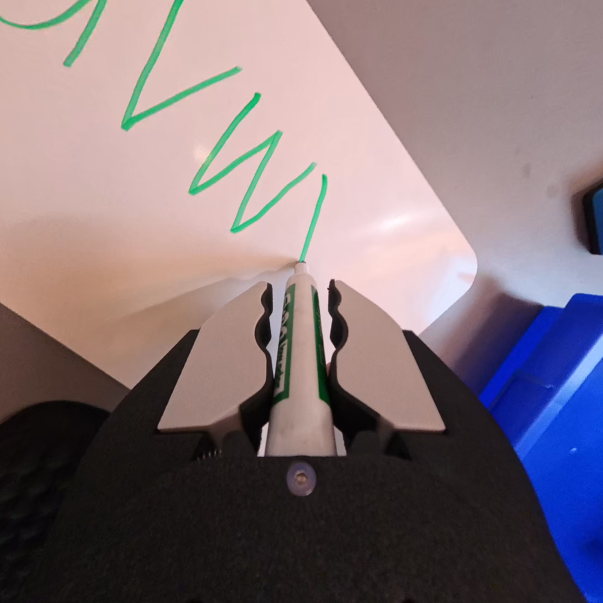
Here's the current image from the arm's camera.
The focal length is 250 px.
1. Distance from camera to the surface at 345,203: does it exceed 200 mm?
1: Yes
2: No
2: No
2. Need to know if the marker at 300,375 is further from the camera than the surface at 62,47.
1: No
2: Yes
1: No
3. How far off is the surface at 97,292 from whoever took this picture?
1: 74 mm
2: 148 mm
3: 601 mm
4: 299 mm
2: 148 mm
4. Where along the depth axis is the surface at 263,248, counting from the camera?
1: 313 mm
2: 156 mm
2: 156 mm
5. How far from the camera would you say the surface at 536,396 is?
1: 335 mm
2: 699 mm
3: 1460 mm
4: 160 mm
4: 160 mm
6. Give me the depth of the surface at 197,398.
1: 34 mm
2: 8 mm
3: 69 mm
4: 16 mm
3: 69 mm
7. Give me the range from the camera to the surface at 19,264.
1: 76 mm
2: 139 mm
2: 139 mm
